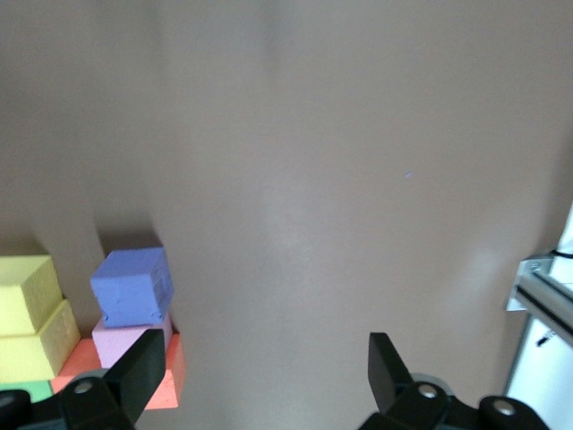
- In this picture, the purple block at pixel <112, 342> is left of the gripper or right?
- Left
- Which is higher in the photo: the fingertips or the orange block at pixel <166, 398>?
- The fingertips
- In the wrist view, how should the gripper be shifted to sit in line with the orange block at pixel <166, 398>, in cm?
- Left by 12.9 centimeters and down by 15.9 centimeters
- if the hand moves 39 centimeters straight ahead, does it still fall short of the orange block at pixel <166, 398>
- No
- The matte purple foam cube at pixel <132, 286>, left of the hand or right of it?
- Left
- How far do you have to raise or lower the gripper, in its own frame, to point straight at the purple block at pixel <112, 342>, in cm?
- Down by 8.4 centimeters
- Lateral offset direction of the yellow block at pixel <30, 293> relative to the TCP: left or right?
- Left
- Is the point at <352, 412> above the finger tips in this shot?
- No
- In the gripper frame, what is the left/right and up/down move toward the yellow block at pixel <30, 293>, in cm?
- Left by 25.1 centimeters and down by 2.9 centimeters
